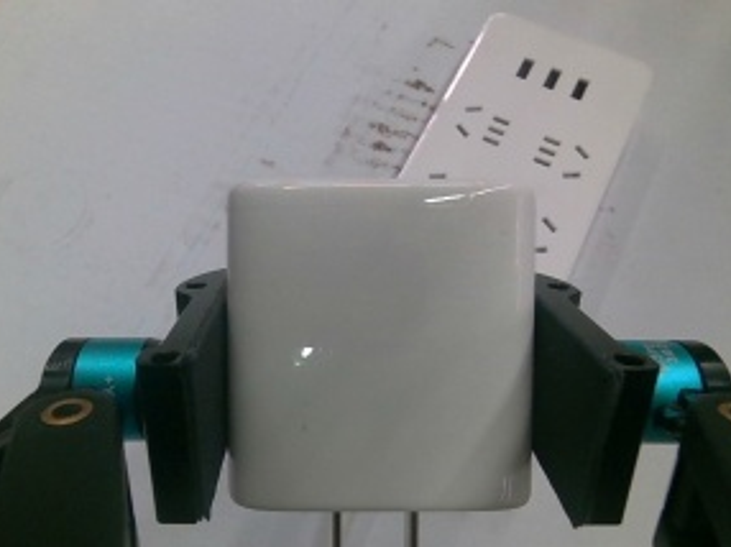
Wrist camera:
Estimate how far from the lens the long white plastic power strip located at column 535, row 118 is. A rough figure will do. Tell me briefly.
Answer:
Depth: 260 mm.
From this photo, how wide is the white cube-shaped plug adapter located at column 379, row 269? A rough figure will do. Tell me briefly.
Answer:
Around 46 mm, I'd say.
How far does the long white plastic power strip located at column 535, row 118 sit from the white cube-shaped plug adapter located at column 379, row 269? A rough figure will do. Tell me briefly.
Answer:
Just about 216 mm.
